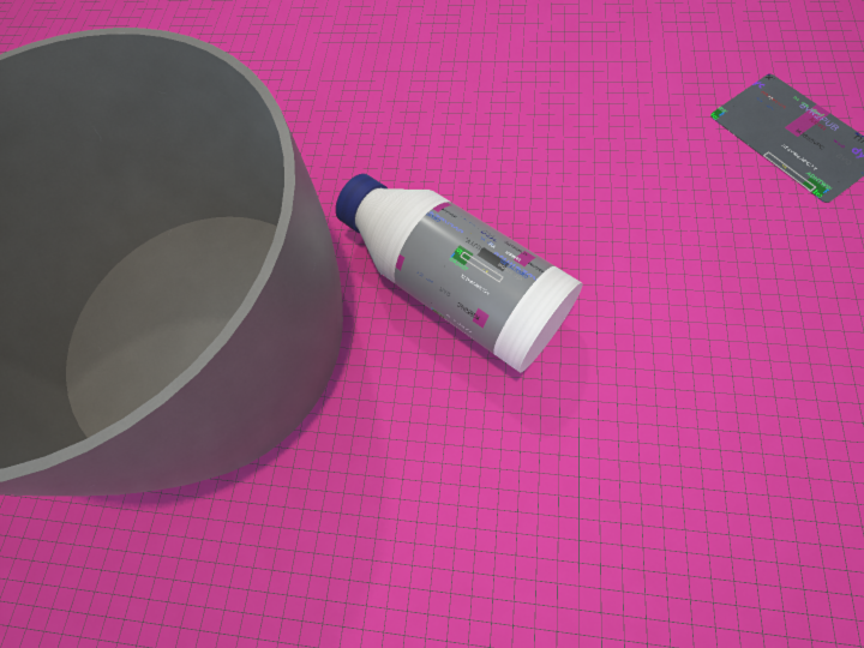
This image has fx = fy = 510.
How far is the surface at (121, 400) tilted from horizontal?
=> Approximately 0°.
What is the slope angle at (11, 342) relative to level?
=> Approximately 80°.
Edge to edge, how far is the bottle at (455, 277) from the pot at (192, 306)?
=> Approximately 11 millimeters.
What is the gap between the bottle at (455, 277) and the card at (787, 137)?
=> Approximately 156 millimeters.
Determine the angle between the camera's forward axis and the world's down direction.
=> Approximately 23°.
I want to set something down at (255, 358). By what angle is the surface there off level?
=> Approximately 89°.
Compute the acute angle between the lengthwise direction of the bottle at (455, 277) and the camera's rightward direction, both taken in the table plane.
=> Approximately 39°.
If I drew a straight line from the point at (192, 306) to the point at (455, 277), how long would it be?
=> Approximately 160 millimeters.
